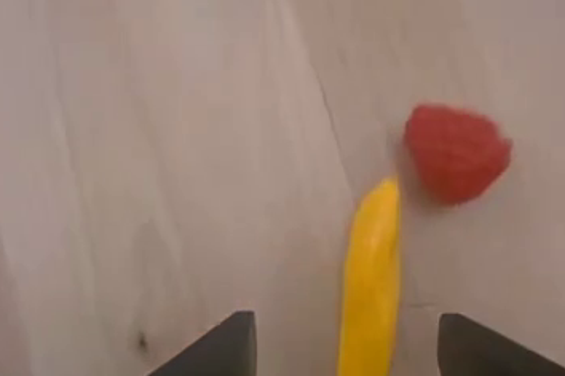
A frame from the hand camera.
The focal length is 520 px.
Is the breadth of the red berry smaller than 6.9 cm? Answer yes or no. Yes
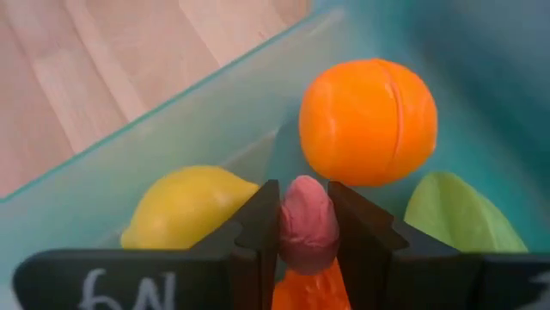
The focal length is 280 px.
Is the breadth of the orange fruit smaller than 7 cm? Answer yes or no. Yes
